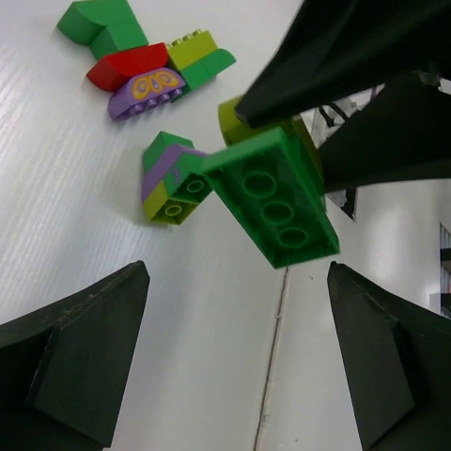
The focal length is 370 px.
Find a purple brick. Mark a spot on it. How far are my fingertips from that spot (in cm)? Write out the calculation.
Where the fingertips would meet: at (235, 271), depth ≈ 14.9 cm
Purple brick: at (153, 88), depth ≈ 29.1 cm
Forward = object depth - fingertip depth = 29.1 - 14.9 = 14.2 cm
Right of the fingertips ≈ -7.2 cm
Down from the fingertips ≈ -12.7 cm
Total distance = √(forward² + right² + down²) = √(14.2² + (-7.2)² + (-12.7)²) = 20.4 cm
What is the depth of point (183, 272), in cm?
32.4
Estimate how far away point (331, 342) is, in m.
0.463
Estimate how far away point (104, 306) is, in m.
0.109
